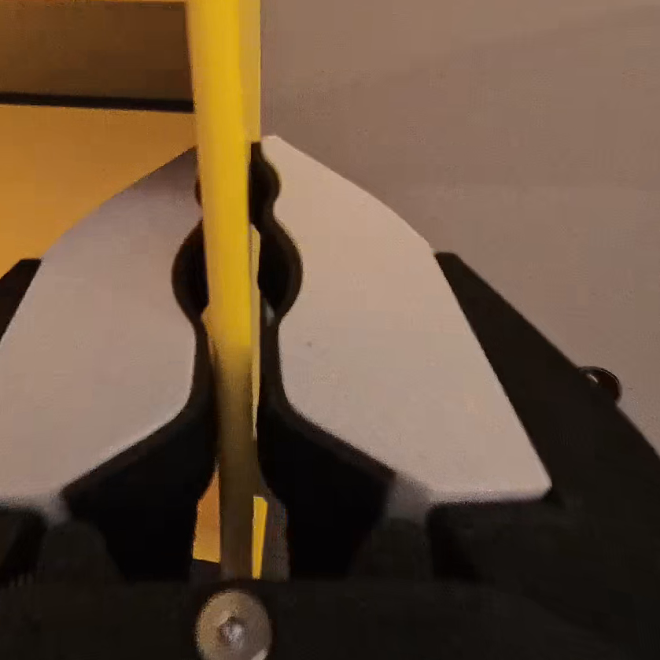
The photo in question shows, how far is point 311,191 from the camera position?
0.110 meters

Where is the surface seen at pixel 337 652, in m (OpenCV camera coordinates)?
(0.000, 0.024, 0.056)

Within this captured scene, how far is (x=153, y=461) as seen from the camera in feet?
0.235

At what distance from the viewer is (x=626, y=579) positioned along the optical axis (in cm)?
6.8

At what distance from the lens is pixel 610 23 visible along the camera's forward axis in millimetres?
323

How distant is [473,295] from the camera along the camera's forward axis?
0.309ft

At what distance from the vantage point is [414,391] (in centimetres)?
8.1

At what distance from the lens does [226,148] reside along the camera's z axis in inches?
3.17

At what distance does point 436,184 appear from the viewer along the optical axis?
0.375 m

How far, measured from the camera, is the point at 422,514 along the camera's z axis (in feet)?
0.231
